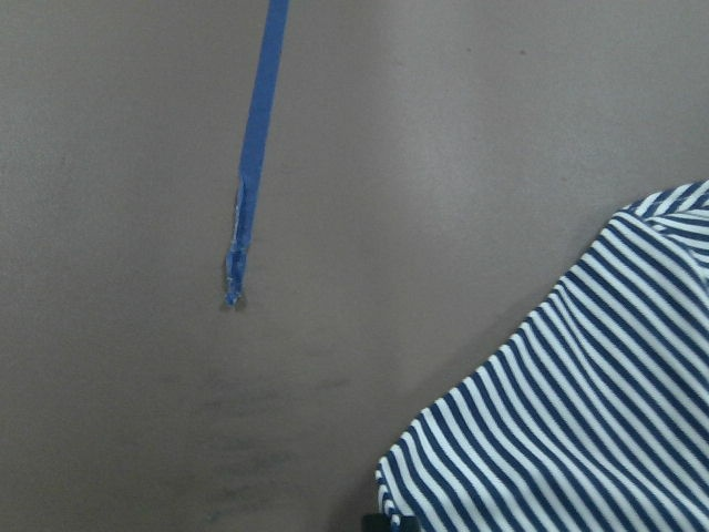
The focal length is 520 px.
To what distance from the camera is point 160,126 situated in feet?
0.756

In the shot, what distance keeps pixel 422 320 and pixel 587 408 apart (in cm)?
6.7

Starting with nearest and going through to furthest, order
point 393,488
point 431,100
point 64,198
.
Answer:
point 393,488 → point 64,198 → point 431,100

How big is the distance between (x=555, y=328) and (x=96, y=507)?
17.7 cm

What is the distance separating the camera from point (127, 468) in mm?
180

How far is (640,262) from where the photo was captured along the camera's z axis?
0.202 meters

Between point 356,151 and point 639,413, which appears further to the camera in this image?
point 356,151

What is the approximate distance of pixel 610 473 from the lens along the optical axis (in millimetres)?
175

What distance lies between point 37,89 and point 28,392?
14.0 centimetres

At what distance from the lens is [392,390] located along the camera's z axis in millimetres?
192

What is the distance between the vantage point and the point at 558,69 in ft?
0.817

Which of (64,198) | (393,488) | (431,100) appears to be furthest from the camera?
(431,100)

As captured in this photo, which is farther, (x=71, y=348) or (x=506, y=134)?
(x=506, y=134)

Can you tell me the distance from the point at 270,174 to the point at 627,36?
0.193 m

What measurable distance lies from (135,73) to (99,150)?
0.142 feet

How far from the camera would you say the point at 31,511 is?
0.174 metres

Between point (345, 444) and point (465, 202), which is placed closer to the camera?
point (345, 444)

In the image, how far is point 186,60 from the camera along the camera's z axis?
9.63 inches

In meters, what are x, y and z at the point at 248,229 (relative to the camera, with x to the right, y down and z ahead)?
(-0.044, -0.016, 0.213)

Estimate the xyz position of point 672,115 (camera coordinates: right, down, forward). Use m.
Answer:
(0.149, -0.072, 0.241)

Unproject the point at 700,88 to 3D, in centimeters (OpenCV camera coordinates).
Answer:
(16.7, -8.8, 24.8)

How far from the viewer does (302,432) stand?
186 millimetres

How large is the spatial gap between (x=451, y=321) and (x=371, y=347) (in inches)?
1.30
